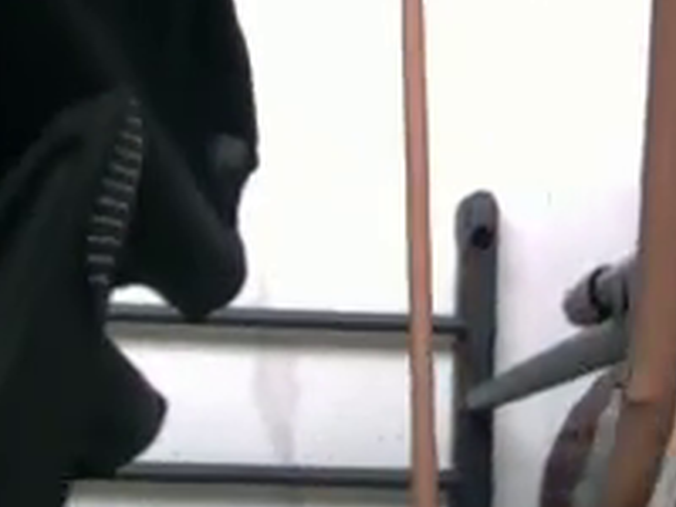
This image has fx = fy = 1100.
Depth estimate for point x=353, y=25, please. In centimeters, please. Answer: Point x=353, y=25 sits about 113.9 cm away.
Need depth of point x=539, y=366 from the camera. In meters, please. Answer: Around 0.724 m.
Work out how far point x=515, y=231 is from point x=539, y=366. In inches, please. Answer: Roughly 14.9 in in a straight line.
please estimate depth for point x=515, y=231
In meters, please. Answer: That's 1.087 m.
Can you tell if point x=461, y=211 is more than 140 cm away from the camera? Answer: no
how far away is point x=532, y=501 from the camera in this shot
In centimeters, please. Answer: 105.8 cm from the camera.
